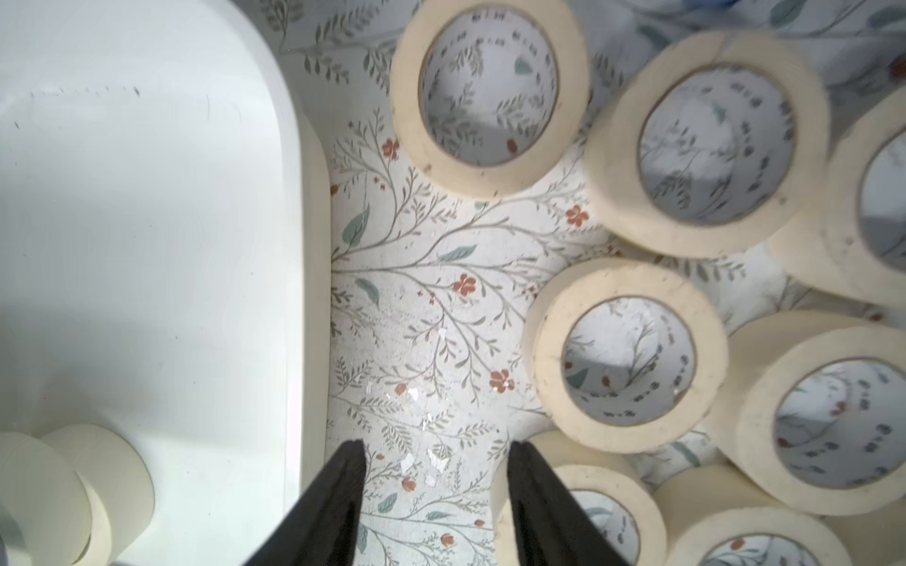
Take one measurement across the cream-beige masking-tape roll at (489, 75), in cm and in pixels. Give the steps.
Real size ≈ 11.5 cm
Edges: (391, 100), (587, 100)
Apparent size = 587 - 391 = 196 px
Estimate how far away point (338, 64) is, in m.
0.225
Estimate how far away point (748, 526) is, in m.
0.209
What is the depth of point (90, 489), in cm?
24.6
